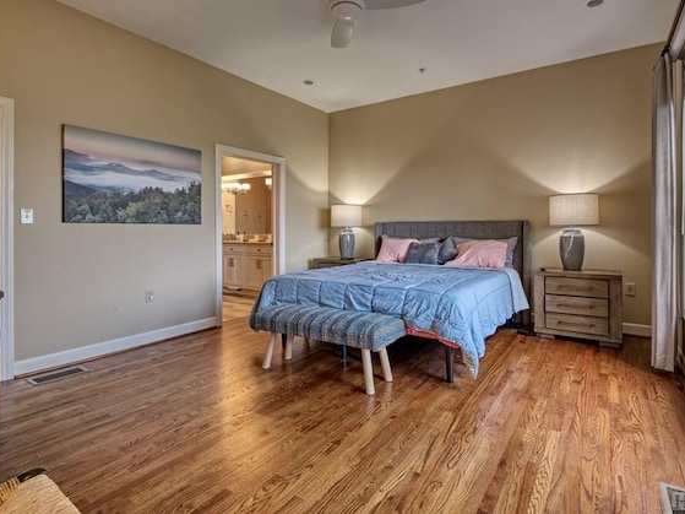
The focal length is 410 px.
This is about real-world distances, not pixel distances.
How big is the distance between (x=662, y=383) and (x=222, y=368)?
3.12 m

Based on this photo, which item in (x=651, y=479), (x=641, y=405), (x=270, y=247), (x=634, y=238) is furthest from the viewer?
(x=270, y=247)

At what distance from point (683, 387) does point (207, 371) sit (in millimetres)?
3295

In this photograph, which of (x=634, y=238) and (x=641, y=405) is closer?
(x=641, y=405)

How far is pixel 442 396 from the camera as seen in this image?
254 centimetres

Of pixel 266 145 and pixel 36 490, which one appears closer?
pixel 36 490

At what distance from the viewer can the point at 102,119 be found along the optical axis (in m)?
3.48

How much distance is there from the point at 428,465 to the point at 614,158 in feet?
12.0

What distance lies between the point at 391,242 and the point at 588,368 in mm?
2568

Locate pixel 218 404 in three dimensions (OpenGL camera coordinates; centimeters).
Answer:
(-74, -89, -249)

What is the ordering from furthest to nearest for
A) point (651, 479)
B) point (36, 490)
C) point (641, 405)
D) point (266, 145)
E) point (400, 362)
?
point (266, 145) > point (400, 362) > point (641, 405) > point (651, 479) > point (36, 490)

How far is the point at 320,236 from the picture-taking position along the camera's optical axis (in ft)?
19.6

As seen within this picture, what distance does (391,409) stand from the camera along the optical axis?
93.5 inches

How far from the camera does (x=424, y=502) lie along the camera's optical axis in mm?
1562

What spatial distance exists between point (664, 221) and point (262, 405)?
3.04m

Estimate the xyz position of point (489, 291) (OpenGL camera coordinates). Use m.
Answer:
(1.19, -0.28, -3.23)

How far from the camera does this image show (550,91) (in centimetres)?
424

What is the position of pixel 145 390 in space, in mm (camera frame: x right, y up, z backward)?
(-1298, -882, -2744)

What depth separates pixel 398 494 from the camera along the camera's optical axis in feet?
5.29

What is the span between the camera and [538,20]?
10.8 feet

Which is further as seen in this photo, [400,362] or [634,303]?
[634,303]

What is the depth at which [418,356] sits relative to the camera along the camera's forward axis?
11.0 ft

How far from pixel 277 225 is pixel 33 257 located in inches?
104
